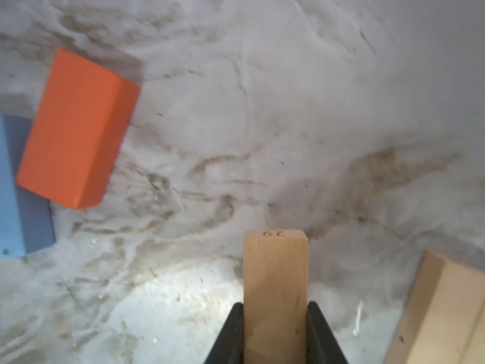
how far between the tan plank at (277, 249) and the orange block at (89, 99)
A rough figure will do. Don't use digits. Ten centimetres
Please estimate the real-world length of the orange block, taking its longest visible dimension. A rough figure will do. Don't use digits. Six centimetres
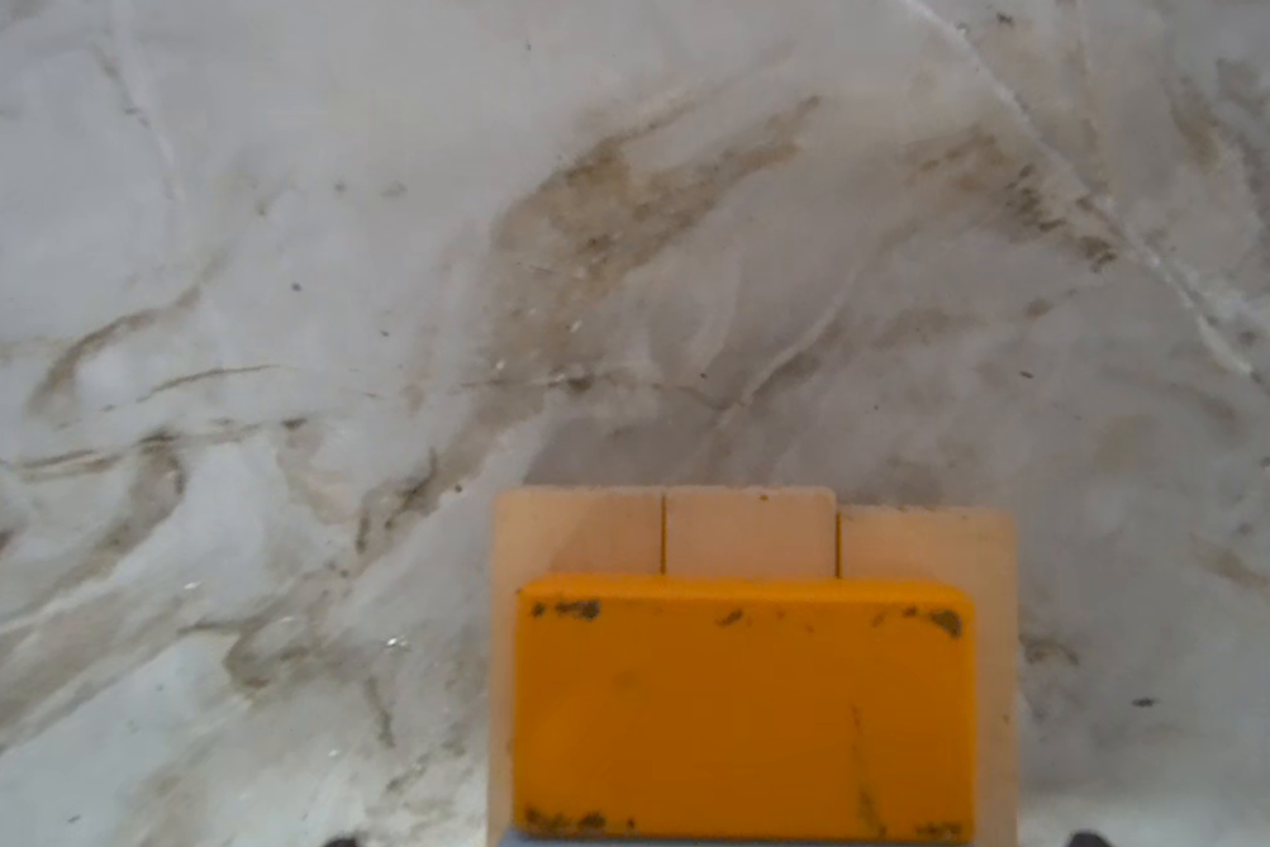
Please estimate the real-world length of the yellow-orange wooden block at (721, 707), taking its longest visible dimension. A rough figure will do. Don't use digits. Six centimetres
